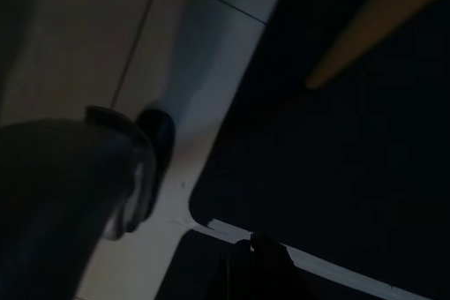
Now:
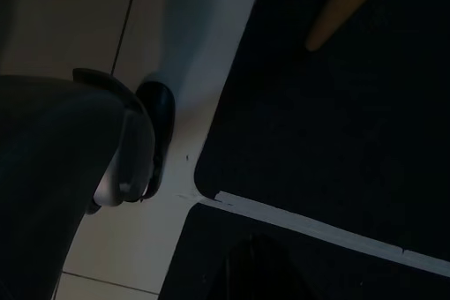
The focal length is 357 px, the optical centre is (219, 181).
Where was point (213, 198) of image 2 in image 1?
[206, 225]
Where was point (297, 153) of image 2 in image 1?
[292, 187]
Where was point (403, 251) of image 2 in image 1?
[391, 287]
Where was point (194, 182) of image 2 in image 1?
[188, 208]
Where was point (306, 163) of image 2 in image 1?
[300, 197]
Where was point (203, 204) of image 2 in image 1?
[196, 230]
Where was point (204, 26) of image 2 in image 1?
[209, 59]
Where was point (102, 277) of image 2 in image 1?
[90, 297]
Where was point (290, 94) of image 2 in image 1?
[288, 130]
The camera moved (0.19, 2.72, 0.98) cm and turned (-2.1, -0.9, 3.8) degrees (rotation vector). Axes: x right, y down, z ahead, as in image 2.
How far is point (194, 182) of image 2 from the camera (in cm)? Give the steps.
Same point in image 1: (188, 208)
Lens distortion: small
Without the rotation = (188, 208) rotated by (2.1, 0.9, -3.8) degrees = (195, 197)
Shift in y = 197 - 182 = 15 px
Pixels from centre = 197 - 181 = 16 px
Depth = (focal length × move down - pixels from centre × move ahead) / shift = (357 × 2.72 - 16 × 0.98) / 15 = (971.04 - 15.68) / 15 = 955.36 / 15 = 63.7 cm
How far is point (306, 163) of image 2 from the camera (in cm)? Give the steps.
Same point in image 1: (300, 197)
Lens distortion: small
Without the rotation = (300, 197) rotated by (2.1, 0.9, -3.8) degrees = (306, 178)
Shift in y = 178 - 163 = 15 px
Pixels from centre = 178 - 181 = -3 px
Depth = (focal length × move down - pixels from centre × move ahead) / shift = (357 × 2.72 - (-3) × 0.98) / 15 = (971.04 - (-2.94)) / 15 = 973.98 / 15 = 64.9 cm
